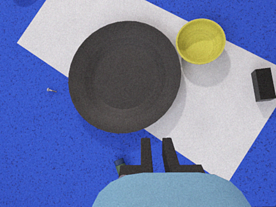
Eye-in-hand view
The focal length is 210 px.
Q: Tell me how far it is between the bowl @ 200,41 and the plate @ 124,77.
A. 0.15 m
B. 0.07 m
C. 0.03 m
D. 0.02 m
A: A. 0.15 m
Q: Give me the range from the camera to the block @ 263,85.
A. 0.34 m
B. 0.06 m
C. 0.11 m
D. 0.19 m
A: A. 0.34 m
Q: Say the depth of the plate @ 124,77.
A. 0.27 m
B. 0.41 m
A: B. 0.41 m
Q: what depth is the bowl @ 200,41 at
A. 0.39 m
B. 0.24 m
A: A. 0.39 m
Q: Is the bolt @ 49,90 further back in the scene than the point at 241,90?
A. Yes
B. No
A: A. Yes
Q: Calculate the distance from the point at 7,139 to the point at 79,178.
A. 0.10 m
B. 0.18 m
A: B. 0.18 m
